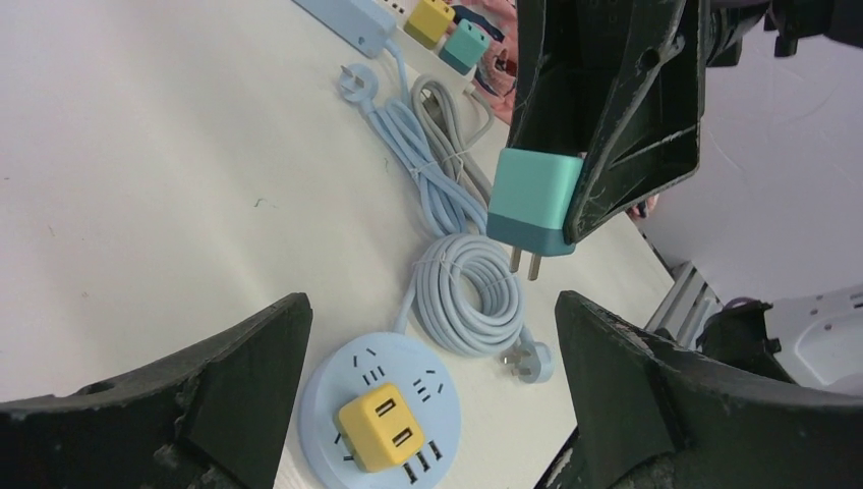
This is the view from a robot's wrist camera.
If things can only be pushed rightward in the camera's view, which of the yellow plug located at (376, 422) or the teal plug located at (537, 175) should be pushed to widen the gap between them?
the teal plug

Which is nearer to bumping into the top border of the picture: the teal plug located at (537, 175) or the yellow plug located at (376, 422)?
the teal plug

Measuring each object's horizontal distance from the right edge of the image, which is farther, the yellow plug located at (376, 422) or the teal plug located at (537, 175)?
the yellow plug

